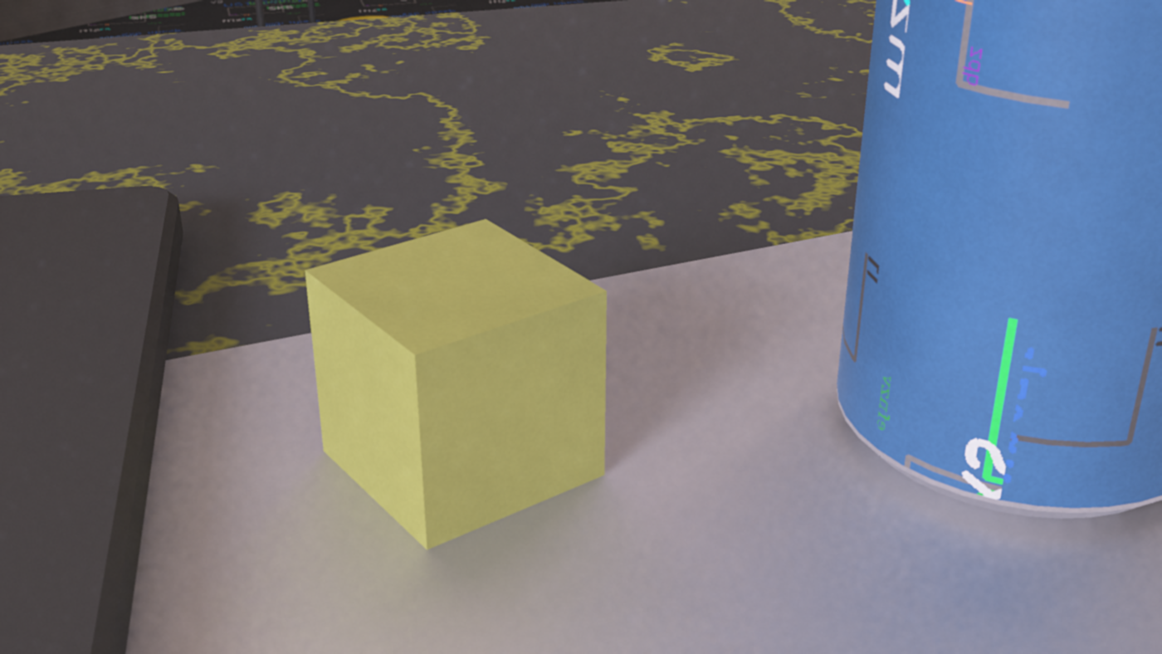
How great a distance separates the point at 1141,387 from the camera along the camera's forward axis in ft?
0.700

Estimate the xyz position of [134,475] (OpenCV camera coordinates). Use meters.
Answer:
(-0.071, 0.024, 0.222)

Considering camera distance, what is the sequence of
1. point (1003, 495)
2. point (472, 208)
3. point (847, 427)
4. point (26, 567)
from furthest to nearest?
point (472, 208)
point (847, 427)
point (1003, 495)
point (26, 567)

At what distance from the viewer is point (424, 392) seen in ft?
0.684

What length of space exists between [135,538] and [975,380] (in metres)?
0.134

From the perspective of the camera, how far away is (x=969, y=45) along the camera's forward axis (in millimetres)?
199

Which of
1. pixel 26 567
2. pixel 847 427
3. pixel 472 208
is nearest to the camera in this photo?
pixel 26 567

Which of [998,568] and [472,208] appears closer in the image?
[998,568]

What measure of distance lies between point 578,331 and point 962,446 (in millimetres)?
65

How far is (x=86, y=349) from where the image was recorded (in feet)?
0.835

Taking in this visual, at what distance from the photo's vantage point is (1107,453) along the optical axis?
218 millimetres

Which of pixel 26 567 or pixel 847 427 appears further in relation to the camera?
pixel 847 427

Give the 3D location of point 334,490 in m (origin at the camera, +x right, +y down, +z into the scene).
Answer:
(-0.042, 0.028, 0.236)

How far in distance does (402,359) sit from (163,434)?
0.067 meters

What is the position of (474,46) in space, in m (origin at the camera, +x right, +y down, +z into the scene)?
(-0.036, -0.094, 0.466)

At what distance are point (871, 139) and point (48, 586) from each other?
0.143 m

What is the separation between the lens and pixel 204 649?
7.90 inches

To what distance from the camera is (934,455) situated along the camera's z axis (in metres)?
0.228

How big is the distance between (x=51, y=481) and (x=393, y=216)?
0.454ft

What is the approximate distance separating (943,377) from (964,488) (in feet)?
0.065

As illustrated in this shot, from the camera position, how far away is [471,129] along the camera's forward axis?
395 mm

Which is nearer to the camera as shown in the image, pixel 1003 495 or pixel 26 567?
pixel 26 567

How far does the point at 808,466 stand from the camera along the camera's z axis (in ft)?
0.797
